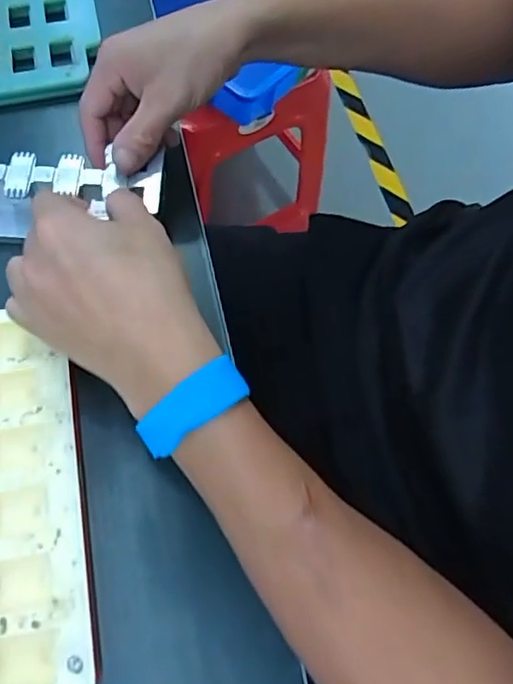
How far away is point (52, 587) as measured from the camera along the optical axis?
0.300 metres

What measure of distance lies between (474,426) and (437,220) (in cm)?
20.2

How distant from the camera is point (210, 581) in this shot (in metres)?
0.334

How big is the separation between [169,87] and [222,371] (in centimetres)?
19.1

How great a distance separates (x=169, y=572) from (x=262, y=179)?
3.761ft

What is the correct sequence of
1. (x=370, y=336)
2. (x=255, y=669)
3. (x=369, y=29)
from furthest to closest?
(x=370, y=336) → (x=369, y=29) → (x=255, y=669)

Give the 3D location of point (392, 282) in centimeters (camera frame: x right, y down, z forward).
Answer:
(10.0, -5.0, 46.9)

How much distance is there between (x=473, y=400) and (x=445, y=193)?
1076 mm

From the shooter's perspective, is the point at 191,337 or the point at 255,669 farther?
the point at 255,669

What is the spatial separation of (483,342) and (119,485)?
0.745 ft

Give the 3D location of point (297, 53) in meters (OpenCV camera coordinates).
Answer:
(0.028, -0.196, 0.376)

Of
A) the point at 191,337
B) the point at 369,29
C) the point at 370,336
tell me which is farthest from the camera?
the point at 370,336

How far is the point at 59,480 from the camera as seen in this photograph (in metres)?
0.317

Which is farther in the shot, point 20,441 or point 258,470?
point 20,441

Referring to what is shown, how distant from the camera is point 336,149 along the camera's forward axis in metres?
1.338

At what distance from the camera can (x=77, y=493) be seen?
1.037 feet

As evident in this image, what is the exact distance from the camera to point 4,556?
30.3cm

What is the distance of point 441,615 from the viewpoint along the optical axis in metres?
0.291

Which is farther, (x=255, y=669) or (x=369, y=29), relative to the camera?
(x=369, y=29)

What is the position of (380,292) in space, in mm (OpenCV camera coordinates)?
(95, -45, 488)

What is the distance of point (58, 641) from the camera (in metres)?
0.294

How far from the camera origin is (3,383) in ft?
1.109

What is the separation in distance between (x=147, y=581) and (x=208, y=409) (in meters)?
0.124
